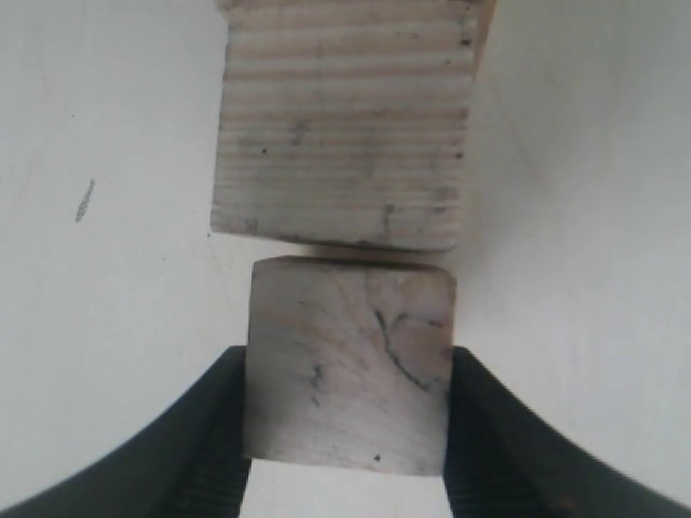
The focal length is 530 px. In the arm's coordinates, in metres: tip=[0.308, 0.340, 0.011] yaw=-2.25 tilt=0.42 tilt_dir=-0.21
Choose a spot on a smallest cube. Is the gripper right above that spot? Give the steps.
Smallest cube: at (348, 357)
Where the gripper would land: (341, 378)
Error right in the picture ≈ 0.005 m
Error up in the picture ≈ 0.009 m
Picture right, in the arm's axes = (cos(yaw), sin(yaw)) = (cos(-2.25), sin(-2.25)) = (-0.628, -0.778)
Picture up, in the arm's axes = (-sin(yaw), cos(yaw)) = (0.778, -0.628)
Move = error right · picture right + error up · picture up = 0.005 · (-0.628, -0.778) + 0.009 · (0.778, -0.628) = (0.004, -0.010) m
New position = tip + move = (0.308, 0.340) + (0.004, -0.010) = (0.312, 0.330) m
Distance to move = √(0.004² + (-0.010)²) = 0.011 m
Lined up (within 0.02 m)? 0.011 < 0.02, so yes
